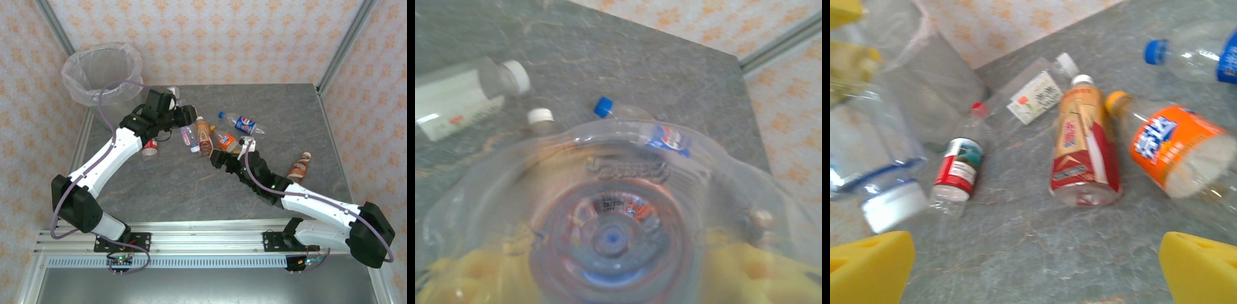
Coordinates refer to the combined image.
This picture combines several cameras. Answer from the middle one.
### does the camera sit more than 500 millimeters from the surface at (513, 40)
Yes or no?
no

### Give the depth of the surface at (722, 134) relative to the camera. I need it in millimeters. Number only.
574

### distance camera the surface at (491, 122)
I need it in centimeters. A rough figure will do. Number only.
32

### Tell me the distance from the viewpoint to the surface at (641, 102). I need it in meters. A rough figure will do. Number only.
0.47

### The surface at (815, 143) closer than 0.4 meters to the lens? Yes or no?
no

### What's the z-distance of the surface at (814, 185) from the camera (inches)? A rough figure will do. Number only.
24

